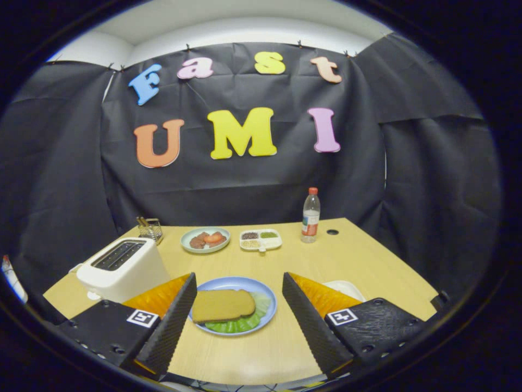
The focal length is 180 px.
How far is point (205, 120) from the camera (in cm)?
86.1
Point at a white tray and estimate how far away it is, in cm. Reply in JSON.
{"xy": [272, 243], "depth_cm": 62.7}
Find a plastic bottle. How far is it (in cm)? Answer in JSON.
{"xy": [311, 208], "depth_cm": 59.6}
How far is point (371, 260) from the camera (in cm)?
42.7
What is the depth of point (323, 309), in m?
0.075
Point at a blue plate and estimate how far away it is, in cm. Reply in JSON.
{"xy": [231, 282], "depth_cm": 40.2}
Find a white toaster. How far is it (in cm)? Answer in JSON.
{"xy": [124, 270], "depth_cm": 22.6}
